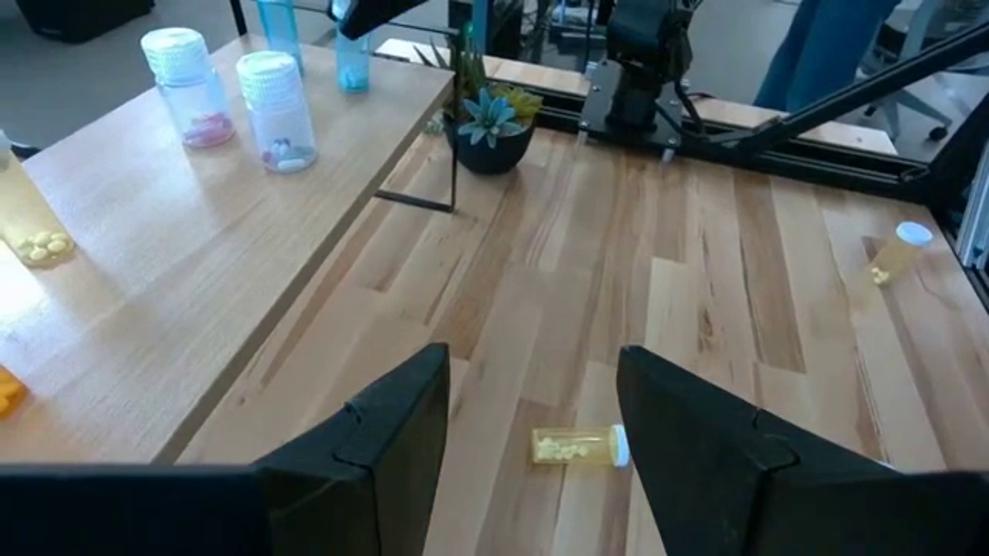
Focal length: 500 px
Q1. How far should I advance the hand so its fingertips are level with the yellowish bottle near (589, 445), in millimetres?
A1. It's 198 millimetres.

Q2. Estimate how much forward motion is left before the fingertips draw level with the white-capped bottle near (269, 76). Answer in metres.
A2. That'd be 0.203 metres.

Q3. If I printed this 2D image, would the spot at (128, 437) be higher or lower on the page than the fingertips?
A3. The spot at (128, 437) is lower in the 2D image.

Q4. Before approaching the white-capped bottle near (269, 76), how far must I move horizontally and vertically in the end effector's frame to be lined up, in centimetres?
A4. Move the gripper 13.8 centimetres to the left and 6.9 centimetres up.

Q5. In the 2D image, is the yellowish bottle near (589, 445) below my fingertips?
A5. Yes.

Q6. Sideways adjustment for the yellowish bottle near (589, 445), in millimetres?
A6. 54 millimetres to the right or so.

